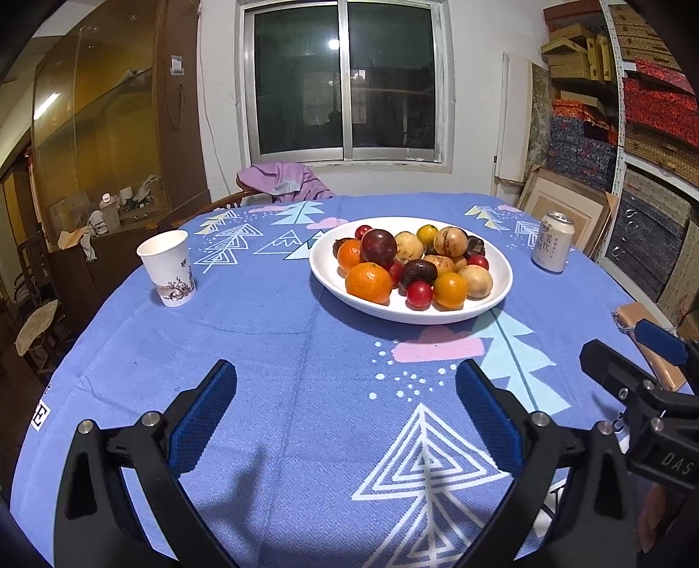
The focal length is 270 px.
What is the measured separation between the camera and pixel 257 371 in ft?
0.726

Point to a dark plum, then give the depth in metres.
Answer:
(378, 247), 0.276 metres

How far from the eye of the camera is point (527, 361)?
0.695 feet

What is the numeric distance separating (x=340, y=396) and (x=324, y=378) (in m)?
0.023

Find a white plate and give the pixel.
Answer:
(326, 266)

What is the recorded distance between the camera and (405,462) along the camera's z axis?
15.1 centimetres

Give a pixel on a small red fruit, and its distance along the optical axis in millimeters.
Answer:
(418,295), 265 millimeters

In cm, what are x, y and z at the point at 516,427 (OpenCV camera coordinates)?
(5.1, 4.2, 6.0)

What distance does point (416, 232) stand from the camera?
1.375 feet

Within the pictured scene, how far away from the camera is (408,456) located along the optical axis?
0.155m

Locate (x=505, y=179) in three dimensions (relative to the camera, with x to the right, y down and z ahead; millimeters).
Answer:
(958, -651, 1308)

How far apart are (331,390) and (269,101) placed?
159.1 cm

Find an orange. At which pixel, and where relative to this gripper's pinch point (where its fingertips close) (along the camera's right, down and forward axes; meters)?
(368, 282), offset (0.022, -0.040, 0.126)

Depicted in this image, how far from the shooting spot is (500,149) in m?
1.224

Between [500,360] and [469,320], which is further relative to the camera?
[469,320]

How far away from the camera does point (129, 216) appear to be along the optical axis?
95.4 centimetres

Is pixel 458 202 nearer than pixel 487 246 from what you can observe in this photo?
No

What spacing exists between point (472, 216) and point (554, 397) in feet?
1.502

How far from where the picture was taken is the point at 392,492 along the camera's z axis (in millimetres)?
133

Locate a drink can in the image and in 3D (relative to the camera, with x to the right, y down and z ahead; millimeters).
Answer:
[551, 242], at (323, -71, 324)

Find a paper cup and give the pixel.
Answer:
(168,268)

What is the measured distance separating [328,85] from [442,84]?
652mm
